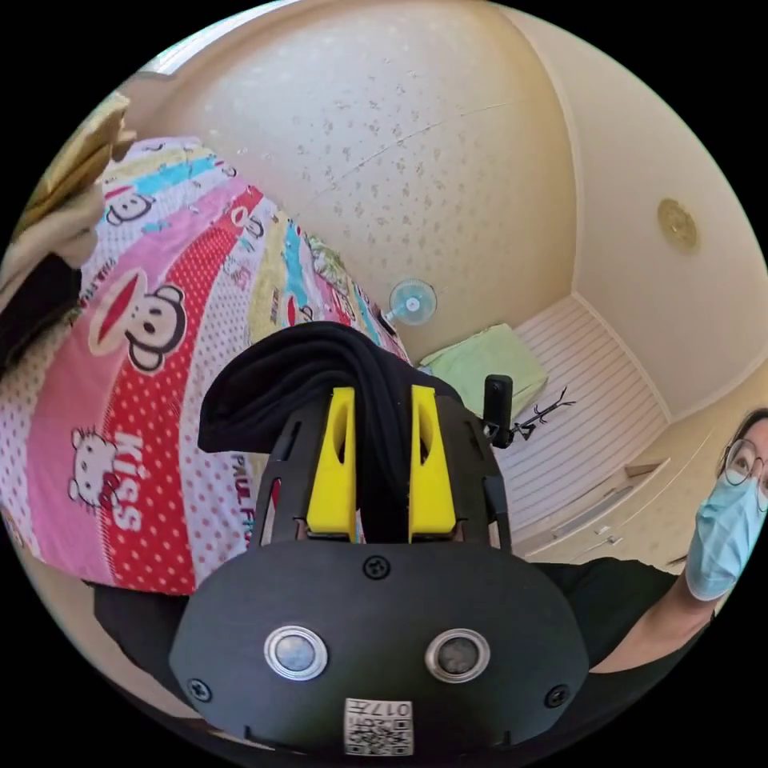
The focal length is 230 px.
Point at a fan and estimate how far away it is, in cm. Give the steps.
Location: (412, 302)
Edges: (389, 301), (436, 303)
Size in the image = sqrt((436 - 389)^2 + (303 - 301)^2) = 47 px
Physical size: about 33.9 cm
Distance = focal length * physical size / size in the image = 230 * 33.9 / 47 = 165.9 cm
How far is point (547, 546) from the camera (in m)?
1.12
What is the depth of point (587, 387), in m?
1.95
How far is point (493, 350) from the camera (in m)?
2.28
